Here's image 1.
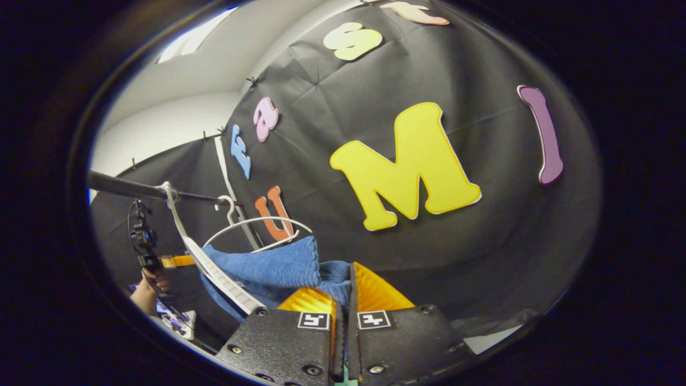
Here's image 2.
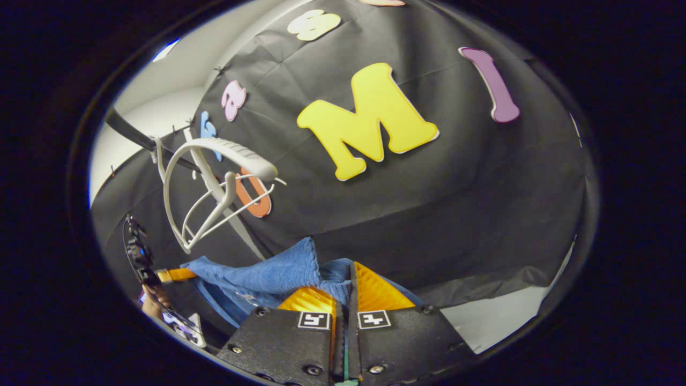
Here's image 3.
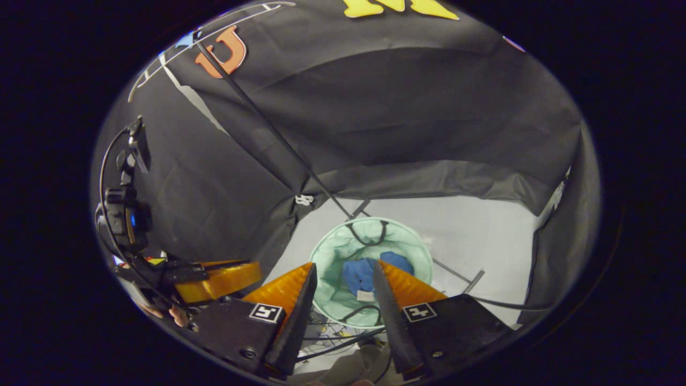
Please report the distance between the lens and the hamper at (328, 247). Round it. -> 0.47 m.
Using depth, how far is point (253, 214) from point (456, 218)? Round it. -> 1.24 m.
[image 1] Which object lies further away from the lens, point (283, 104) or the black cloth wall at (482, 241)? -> Point (283, 104).
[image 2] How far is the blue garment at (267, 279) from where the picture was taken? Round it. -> 0.11 m.
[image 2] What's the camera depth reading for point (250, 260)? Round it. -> 0.84 m.
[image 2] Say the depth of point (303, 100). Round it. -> 0.45 m.
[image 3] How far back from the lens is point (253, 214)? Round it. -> 1.09 m.
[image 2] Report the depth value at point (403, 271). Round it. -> 0.63 m.
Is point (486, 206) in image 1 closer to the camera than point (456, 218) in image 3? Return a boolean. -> True
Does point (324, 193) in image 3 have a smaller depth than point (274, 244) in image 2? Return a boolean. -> False
